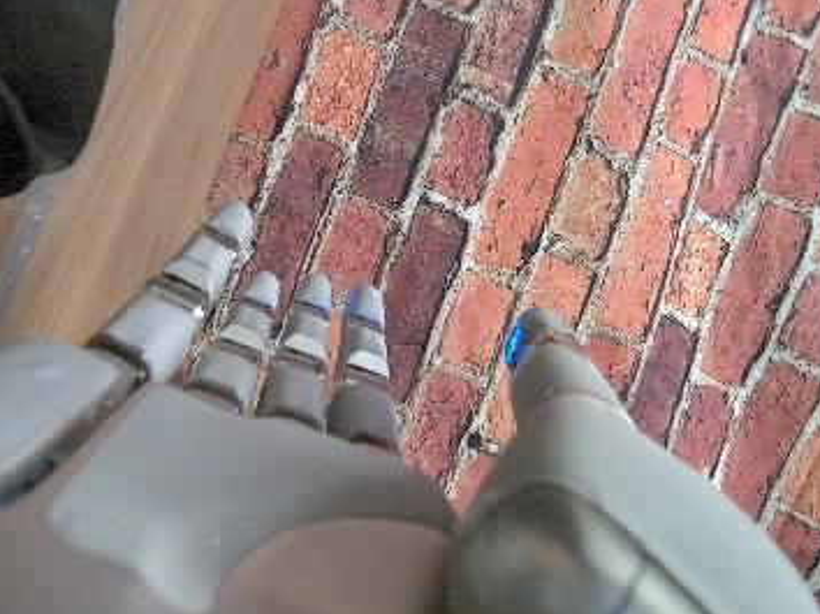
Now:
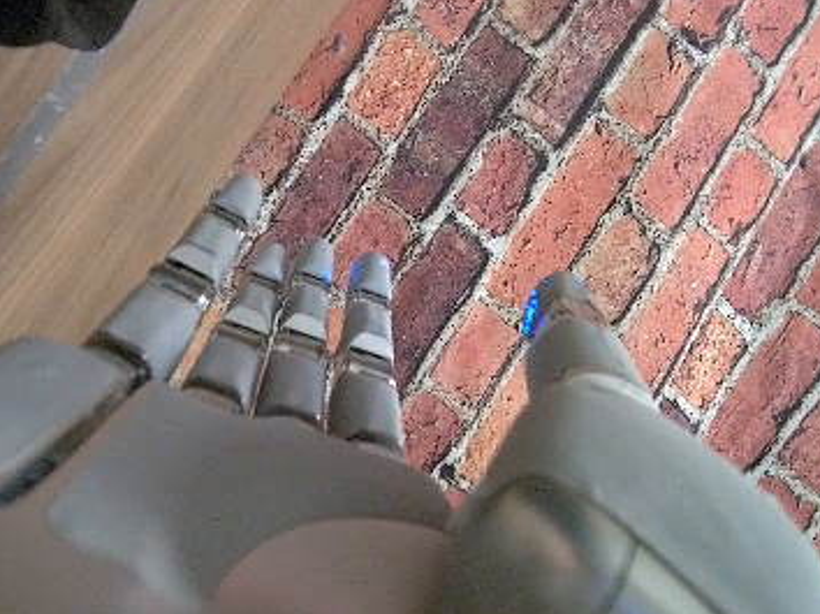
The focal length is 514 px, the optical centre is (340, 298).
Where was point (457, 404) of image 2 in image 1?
[469, 374]
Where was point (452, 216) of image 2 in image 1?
[425, 197]
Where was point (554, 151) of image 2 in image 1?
[508, 109]
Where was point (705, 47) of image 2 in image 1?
out of view
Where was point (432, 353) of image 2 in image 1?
[434, 333]
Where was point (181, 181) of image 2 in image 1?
[161, 237]
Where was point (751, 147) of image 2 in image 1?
[692, 56]
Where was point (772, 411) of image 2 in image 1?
[764, 301]
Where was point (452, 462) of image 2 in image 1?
[476, 430]
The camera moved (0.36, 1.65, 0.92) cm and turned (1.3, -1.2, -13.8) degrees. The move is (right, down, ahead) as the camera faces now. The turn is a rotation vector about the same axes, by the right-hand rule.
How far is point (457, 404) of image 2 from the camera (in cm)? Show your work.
In image 1: (469, 374)
Lens distortion: small, but non-square pixels can throw off triangulation
Depth ≈ 50.4 cm
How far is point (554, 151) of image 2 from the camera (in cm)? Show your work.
In image 1: (508, 109)
Lens distortion: small, but non-square pixels can throw off triangulation
Depth ≈ 50.0 cm
